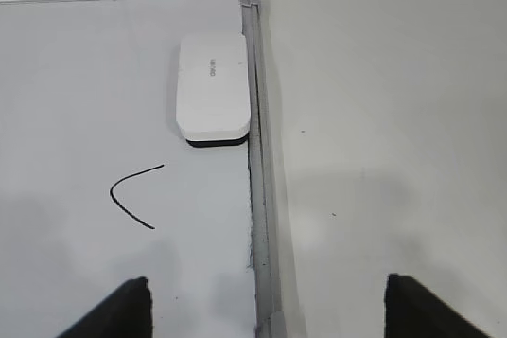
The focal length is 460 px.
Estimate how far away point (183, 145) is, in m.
0.399
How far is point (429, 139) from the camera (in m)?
0.416
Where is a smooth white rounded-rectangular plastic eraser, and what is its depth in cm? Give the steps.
Pixel: (213, 92)
Edges: (177, 89), (248, 89)
Apparent span = 248 - 177 = 71 px
Physical span ≈ 6.1 cm
Depth = focal length * physical span / apparent span = 460 * 6.1 / 71 = 39.5 cm
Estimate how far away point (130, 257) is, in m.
0.336
